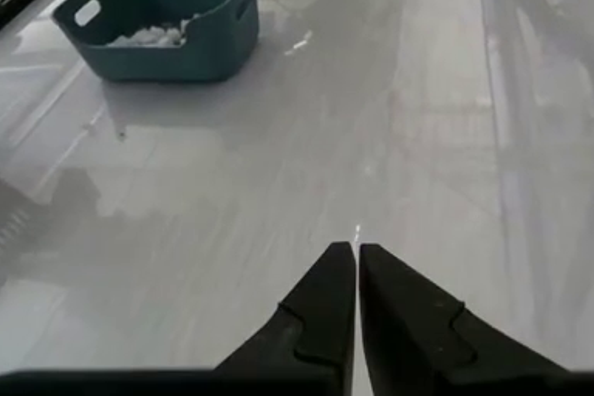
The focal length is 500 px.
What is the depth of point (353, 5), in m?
0.441
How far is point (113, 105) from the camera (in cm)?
38.8
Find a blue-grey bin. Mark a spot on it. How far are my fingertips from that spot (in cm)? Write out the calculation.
Where the fingertips would meet: pixel (357, 265), depth: about 11.0 cm
Blue-grey bin: pixel (166, 14), depth: about 45.0 cm
Ahead = object depth - fingertip depth = 45.0 - 11.0 = 34.0 cm
Right of the fingertips: about -14.0 cm
Down from the fingertips: about -16.6 cm
Straight-line distance = sqrt(ahead^2 + right^2 + down^2) = sqrt(34.0^2 + (-14.0)^2 + (-16.6)^2) = 40.3 cm
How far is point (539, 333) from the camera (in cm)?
20.7
